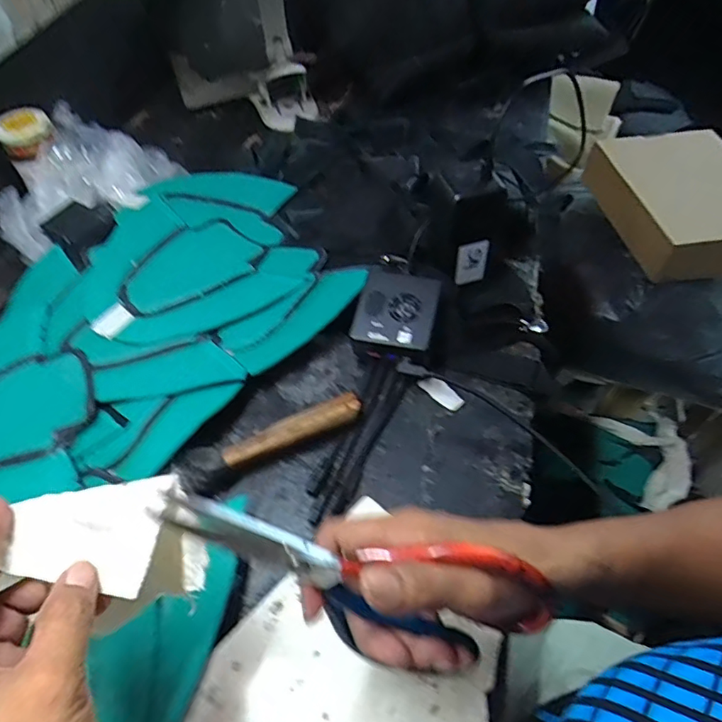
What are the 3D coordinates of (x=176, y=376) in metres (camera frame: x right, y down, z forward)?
(-0.167, 0.014, 0.484)

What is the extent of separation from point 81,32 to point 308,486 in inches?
26.45

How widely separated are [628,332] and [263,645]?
2.358 feet

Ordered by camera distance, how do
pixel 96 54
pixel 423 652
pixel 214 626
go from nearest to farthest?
1. pixel 423 652
2. pixel 214 626
3. pixel 96 54

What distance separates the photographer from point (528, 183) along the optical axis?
646 mm

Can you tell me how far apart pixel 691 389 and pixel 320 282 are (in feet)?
2.114

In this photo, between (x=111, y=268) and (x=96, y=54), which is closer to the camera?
(x=111, y=268)

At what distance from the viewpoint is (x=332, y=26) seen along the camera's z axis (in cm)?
79.5

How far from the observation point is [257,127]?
0.794 m

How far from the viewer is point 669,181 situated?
897 millimetres

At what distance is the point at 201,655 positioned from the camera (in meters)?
0.354

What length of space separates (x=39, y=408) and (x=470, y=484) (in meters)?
0.376

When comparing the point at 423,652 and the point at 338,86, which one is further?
the point at 338,86

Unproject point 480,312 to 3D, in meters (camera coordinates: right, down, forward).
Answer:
(0.120, -0.049, 0.537)

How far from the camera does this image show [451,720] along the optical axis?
326 millimetres

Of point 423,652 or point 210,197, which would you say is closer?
point 423,652

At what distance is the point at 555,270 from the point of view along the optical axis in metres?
0.822

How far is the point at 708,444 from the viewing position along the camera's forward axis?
3.923 feet

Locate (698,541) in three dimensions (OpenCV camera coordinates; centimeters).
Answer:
(19.3, 10.3, 30.5)

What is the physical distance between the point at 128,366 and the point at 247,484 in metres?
0.159

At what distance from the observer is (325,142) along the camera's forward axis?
0.706 m

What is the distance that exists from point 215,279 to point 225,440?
0.179 metres

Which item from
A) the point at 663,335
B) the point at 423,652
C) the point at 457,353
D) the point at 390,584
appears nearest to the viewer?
the point at 390,584
